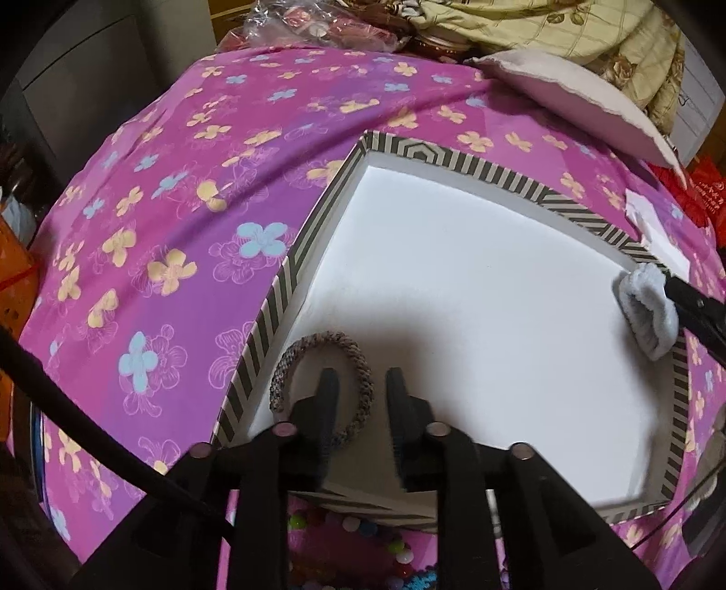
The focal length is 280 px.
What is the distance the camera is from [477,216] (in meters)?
0.194

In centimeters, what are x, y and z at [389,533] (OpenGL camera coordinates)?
(1.4, -12.2, -11.2)

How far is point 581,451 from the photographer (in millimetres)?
125

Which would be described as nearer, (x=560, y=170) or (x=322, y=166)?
(x=322, y=166)

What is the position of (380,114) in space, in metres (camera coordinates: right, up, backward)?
(0.017, 0.187, -0.229)

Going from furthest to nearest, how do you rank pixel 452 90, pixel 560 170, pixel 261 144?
pixel 452 90 > pixel 560 170 > pixel 261 144

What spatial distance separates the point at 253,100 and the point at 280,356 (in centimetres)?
35.1

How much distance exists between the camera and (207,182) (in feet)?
0.618

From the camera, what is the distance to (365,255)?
176 mm

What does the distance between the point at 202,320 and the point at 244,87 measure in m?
0.379

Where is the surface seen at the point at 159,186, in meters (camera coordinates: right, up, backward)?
(-0.212, 0.123, -0.212)

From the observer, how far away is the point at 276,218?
0.624 feet

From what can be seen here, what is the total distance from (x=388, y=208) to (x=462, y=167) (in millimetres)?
67

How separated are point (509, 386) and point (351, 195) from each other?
16.9cm

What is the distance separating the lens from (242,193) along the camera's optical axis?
0.190 m

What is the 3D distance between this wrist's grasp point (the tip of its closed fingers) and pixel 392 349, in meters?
0.029

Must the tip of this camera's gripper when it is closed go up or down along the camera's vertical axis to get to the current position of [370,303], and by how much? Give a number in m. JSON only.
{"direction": "up", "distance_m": 0.035}

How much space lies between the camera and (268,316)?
0.125m

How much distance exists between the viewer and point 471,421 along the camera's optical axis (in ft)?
0.447

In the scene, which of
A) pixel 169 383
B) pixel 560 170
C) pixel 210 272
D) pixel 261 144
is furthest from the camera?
pixel 560 170

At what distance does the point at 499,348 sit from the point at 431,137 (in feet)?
0.711

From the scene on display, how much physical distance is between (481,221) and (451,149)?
59 millimetres

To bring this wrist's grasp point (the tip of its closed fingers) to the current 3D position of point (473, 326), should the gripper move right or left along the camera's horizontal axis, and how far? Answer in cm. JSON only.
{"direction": "right", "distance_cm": 6.6}

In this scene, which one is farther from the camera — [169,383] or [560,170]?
[560,170]

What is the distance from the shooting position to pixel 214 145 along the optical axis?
0.236 metres

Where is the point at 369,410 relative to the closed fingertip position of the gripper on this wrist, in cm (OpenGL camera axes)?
(0.3, -1.9, -0.5)
